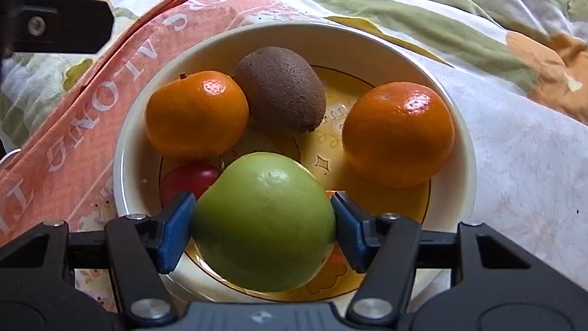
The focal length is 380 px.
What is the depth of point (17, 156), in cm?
19.7
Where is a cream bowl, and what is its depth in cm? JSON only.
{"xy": [460, 127], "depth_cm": 19.5}
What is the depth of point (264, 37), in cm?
25.9
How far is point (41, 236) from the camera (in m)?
0.078
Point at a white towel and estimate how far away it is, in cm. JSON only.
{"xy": [549, 193], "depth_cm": 19.6}
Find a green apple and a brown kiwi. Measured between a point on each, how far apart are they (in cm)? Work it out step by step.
Green apple: at (263, 222), depth ≈ 10.9 cm
Brown kiwi: at (281, 89), depth ≈ 21.5 cm
Offset across the image ≈ 4.6 cm
Depth offset = 21.5 - 10.9 = 10.6 cm
Distance = √(offset across the image² + depth offset²) = √(4.6² + 10.6²) = 11.6 cm
